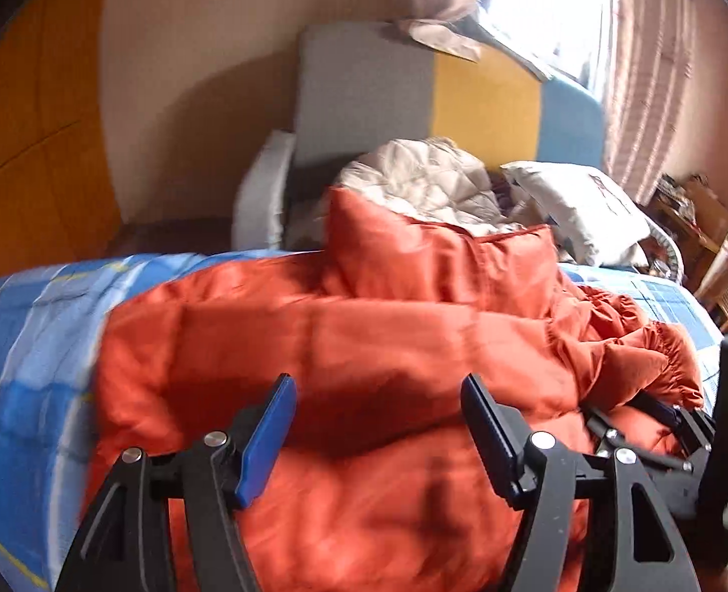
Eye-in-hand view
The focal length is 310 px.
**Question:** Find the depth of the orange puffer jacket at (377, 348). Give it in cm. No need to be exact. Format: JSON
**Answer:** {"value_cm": 14}

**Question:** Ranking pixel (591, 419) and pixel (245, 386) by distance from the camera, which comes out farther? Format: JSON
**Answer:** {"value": "pixel (591, 419)"}

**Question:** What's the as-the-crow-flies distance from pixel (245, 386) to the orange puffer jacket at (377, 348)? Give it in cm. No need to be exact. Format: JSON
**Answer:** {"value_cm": 6}

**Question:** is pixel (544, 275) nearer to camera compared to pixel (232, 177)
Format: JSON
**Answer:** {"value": true}

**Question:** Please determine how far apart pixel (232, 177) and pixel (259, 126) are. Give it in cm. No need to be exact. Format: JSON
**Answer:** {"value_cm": 23}

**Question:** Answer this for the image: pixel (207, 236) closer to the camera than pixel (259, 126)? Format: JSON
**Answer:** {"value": false}

